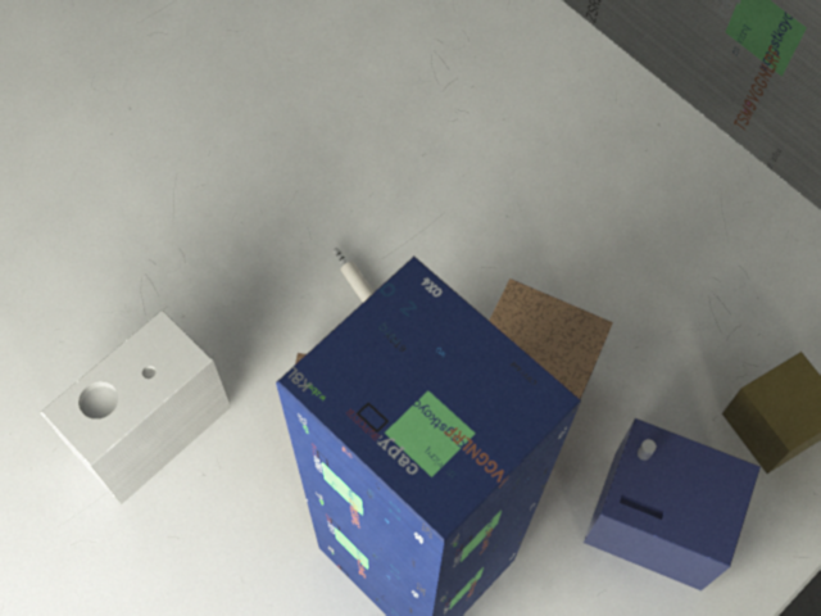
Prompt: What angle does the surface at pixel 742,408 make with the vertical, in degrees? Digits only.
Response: 0

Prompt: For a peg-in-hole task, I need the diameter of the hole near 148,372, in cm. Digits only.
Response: 0.7

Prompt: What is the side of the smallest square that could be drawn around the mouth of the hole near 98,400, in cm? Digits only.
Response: 2.0

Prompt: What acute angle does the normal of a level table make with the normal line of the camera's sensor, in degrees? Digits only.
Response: 25

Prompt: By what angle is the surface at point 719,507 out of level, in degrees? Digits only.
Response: 0

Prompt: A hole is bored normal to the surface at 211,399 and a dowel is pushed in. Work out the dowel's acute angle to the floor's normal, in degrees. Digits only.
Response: 90

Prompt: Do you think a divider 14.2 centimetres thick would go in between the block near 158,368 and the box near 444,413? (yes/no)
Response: No.

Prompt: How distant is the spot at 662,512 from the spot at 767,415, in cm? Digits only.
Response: 8.9

